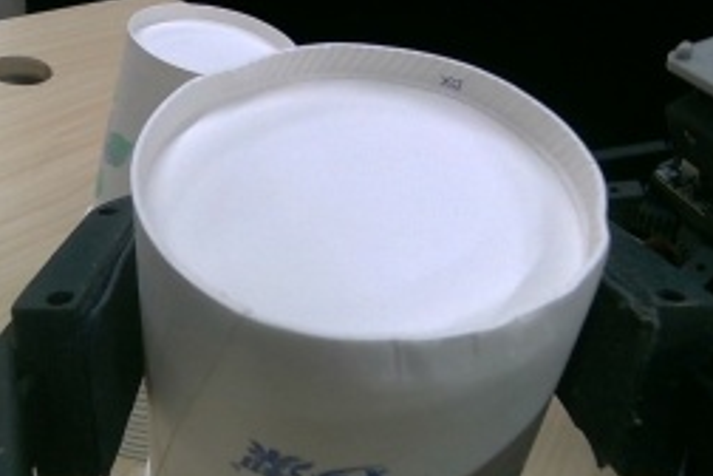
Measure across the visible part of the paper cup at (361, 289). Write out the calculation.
Physical size ≈ 5.0 cm
Edge pixels: (144, 292), (596, 286)
Size in the image = √((596 − 144)² + (292 − 286)²) = 452 px
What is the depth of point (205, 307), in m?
0.063
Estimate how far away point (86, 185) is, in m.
0.399
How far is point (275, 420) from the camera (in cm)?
6.5
